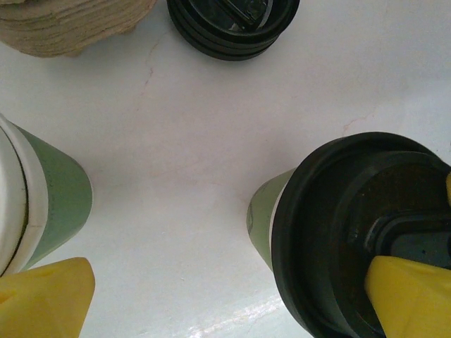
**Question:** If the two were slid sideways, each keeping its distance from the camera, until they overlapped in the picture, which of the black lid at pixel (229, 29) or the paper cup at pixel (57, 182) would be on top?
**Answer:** The paper cup

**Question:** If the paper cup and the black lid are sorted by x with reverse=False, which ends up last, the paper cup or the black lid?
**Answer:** The black lid

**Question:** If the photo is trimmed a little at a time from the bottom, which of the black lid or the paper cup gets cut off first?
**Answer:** The paper cup

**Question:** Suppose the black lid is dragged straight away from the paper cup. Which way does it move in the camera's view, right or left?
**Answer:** Right

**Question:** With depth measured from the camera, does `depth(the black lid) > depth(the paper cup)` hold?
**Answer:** Yes

